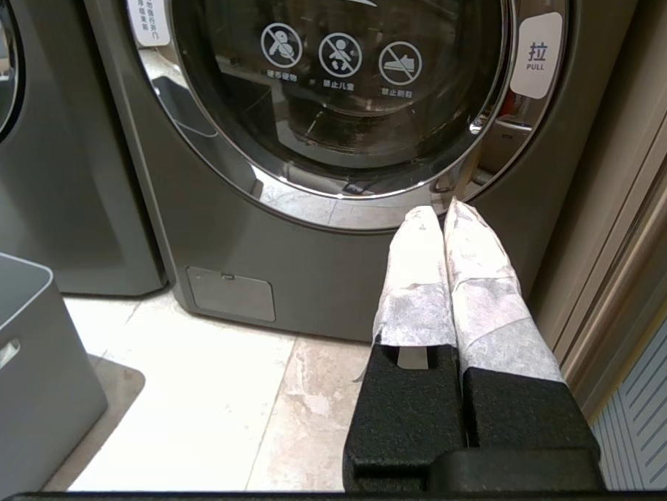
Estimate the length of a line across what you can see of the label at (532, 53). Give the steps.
Physical span ≈ 5.2 cm
Opposite edges: (517, 51), (559, 57)
Span in pixels = √((559 − 517)² + (57 − 51)²) = 42 px
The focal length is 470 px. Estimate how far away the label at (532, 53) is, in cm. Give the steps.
Depth = focal length × physical span / span in pixels = 470 × 5.2 / 42 = 58.2 cm
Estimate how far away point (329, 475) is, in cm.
73.2
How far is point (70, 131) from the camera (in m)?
0.723
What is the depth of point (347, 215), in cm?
71.6
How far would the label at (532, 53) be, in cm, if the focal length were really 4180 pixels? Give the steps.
Depth = focal length × physical span / span in pixels = 4180 × 5.2 / 42 = 517.5 cm
